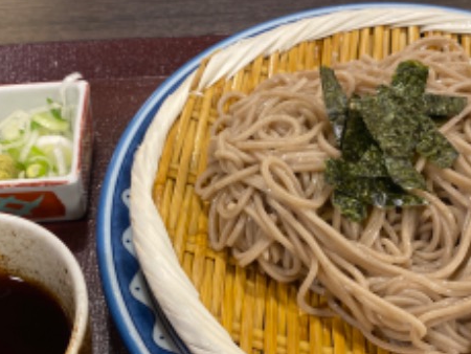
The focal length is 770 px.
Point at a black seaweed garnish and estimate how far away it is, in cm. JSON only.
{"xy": [386, 140], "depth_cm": 26.9}
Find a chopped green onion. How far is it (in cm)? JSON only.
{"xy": [26, 142], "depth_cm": 32.7}
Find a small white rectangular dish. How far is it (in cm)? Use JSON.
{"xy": [16, 187], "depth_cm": 30.3}
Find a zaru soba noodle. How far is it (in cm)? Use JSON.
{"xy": [434, 242], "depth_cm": 27.7}
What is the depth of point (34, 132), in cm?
33.2
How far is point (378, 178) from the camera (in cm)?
27.1
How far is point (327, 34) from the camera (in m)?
0.336
